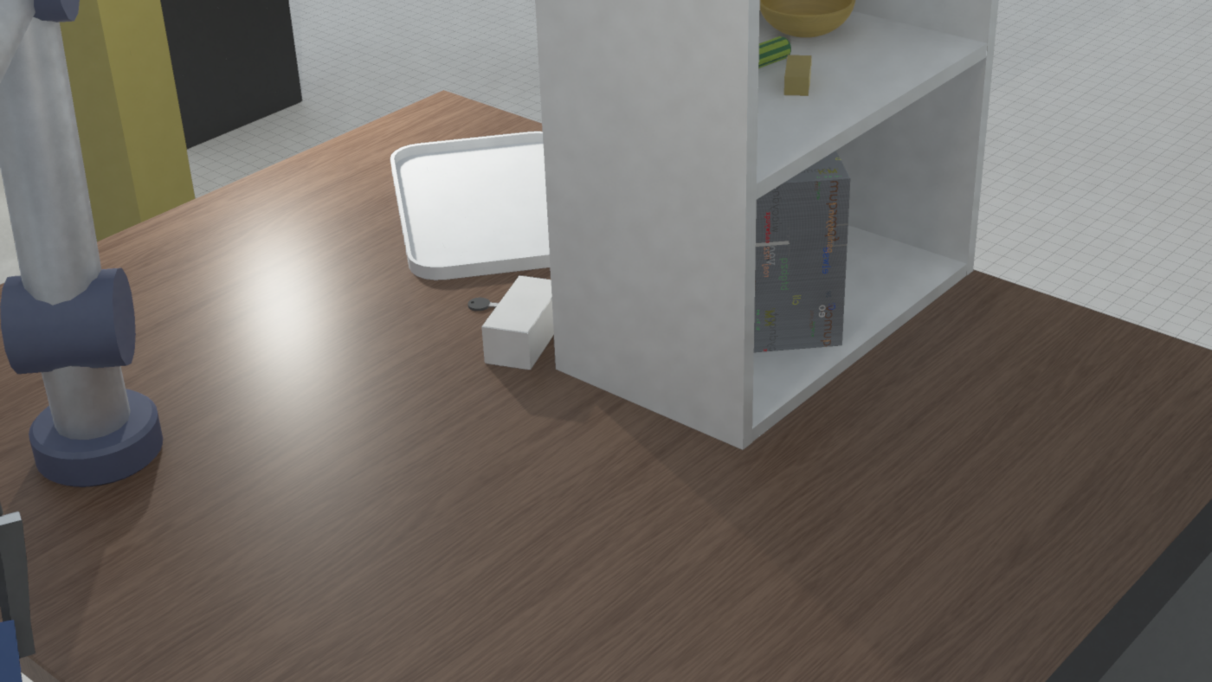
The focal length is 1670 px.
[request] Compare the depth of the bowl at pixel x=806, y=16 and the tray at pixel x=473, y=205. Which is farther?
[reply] the tray
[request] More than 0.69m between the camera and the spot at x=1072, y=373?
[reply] yes
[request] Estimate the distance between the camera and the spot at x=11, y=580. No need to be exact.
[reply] 1.0m
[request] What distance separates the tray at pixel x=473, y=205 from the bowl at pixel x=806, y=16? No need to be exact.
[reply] 0.5m
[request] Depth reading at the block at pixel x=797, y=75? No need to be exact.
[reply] 1.4m
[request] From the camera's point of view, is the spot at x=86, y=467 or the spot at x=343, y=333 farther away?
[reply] the spot at x=343, y=333
